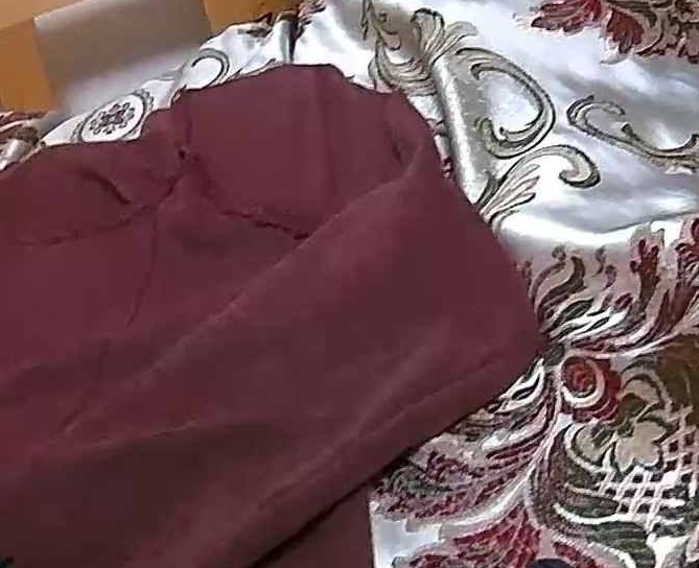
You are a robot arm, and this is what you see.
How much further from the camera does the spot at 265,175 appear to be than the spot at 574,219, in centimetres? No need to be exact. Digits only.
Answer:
9
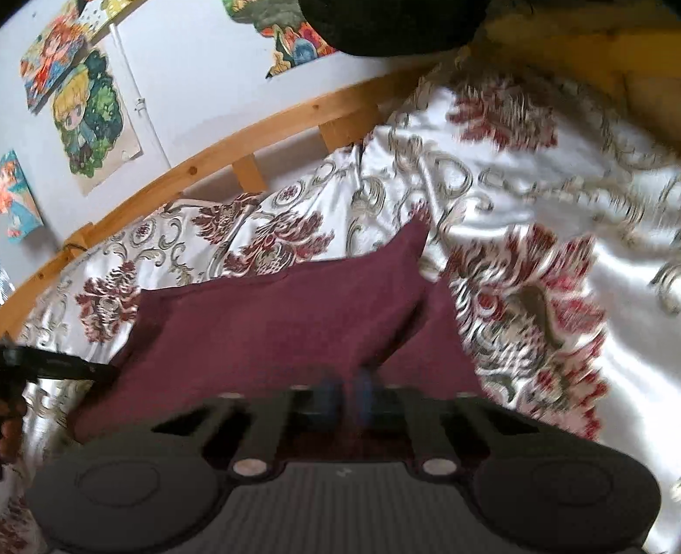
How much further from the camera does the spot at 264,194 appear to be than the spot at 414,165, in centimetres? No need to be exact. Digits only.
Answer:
24
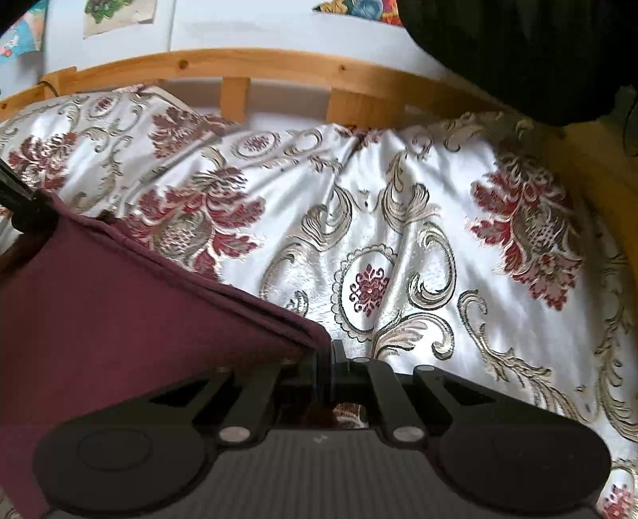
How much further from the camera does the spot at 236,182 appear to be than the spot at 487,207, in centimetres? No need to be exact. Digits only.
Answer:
7
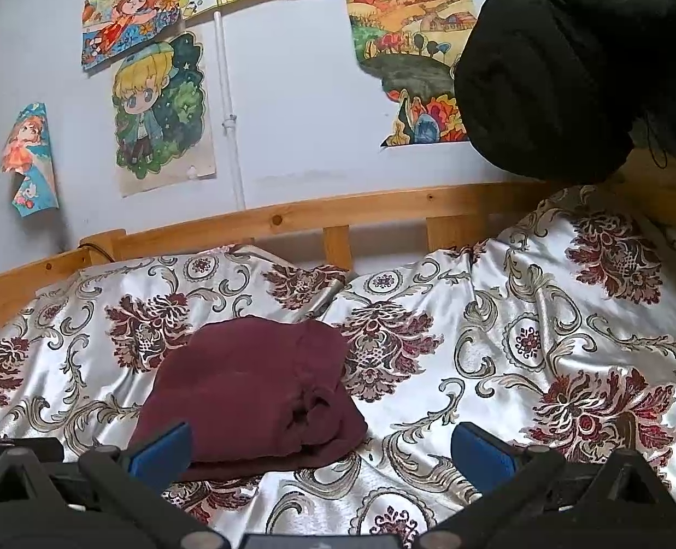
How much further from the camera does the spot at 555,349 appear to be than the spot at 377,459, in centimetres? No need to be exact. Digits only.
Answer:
7
